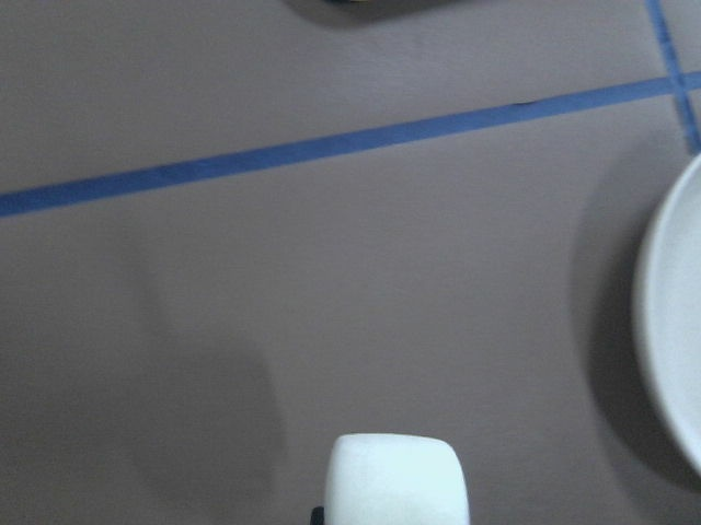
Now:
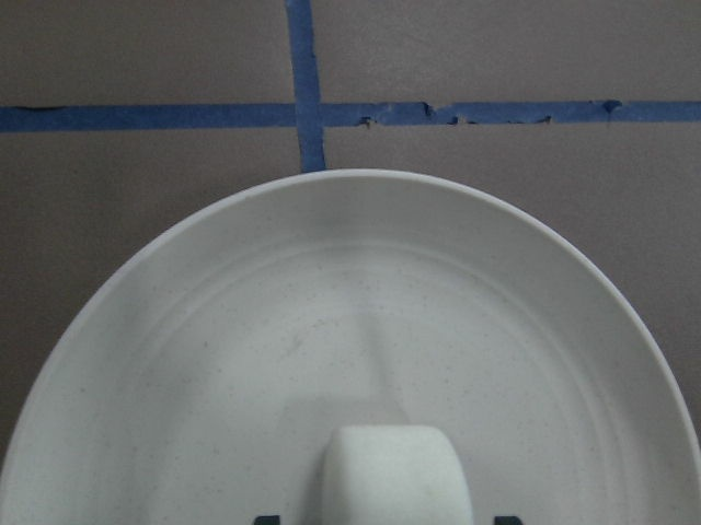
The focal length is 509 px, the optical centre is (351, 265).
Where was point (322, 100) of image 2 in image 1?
[682, 70]
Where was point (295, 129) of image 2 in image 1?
[671, 95]
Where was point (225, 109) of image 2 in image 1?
[630, 87]
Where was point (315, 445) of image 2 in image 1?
out of view
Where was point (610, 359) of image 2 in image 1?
out of view
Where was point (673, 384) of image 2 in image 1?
out of view
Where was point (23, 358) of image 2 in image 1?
[576, 269]
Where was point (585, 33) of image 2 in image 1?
out of view
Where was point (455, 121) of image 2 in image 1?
out of view
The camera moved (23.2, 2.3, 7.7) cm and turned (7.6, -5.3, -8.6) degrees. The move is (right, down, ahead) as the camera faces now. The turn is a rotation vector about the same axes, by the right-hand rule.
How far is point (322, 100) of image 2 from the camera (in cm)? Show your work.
In image 1: (682, 70)
Lens distortion: small
Corrected for the turn = (682, 70) rotated by (-7.6, 5.3, 8.6) degrees = (762, 189)
Shift in x = 762 - 322 = 440 px
Pixels from centre = 762 - 351 = 411 px
Depth = (focal length × move right - pixels from centre × move ahead) / shift = (509 × 23.2 - 411 × 7.7) / 440 = (11808.8 - 3164.7) / 440 = 8644.1 / 440 = 19.6 cm
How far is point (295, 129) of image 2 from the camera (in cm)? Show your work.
In image 1: (671, 95)
Lens distortion: small
Corrected for the turn = (671, 95) rotated by (-7.6, 5.3, 8.6) degrees = (748, 213)
Shift in x = 748 - 295 = 453 px
Pixels from centre = 748 - 351 = 397 px
Depth = (focal length × move right - pixels from centre × move ahead) / shift = (509 × 23.2 - 397 × 7.7) / 453 = (11808.8 - 3056.9) / 453 = 8751.9 / 453 = 19.3 cm
